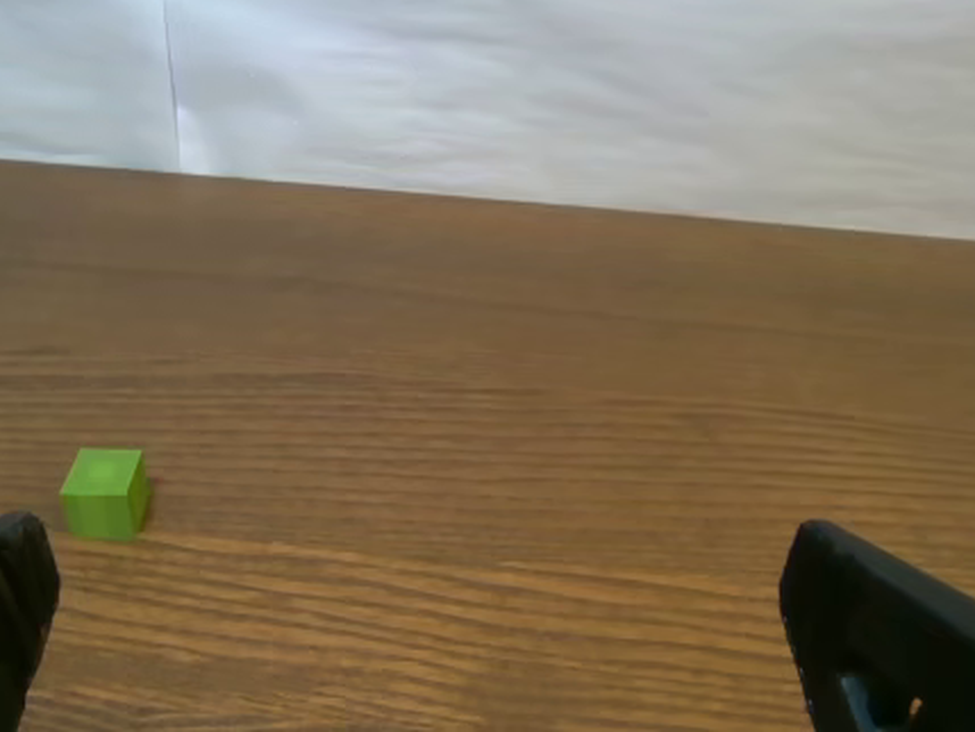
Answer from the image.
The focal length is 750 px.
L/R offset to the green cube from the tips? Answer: Left: 13 centimeters
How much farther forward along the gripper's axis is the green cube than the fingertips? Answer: Approximately 16 centimeters
